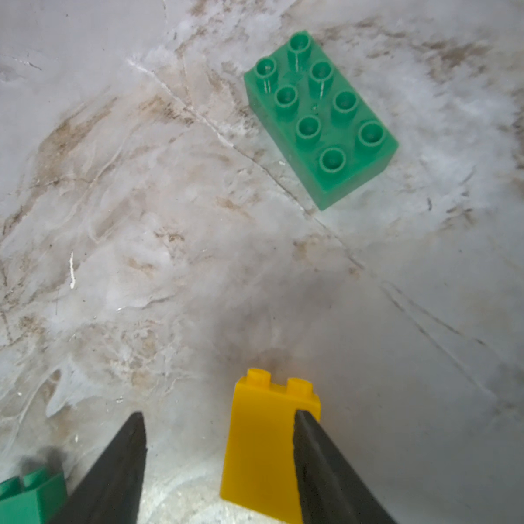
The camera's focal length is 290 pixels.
> Based on this camera view, which vertical direction (down or up) decreases the gripper's distance from the yellow brick at pixel [257, 477]?
down
> Is the gripper positioned right of where the yellow brick at pixel [257, 477] is?
no
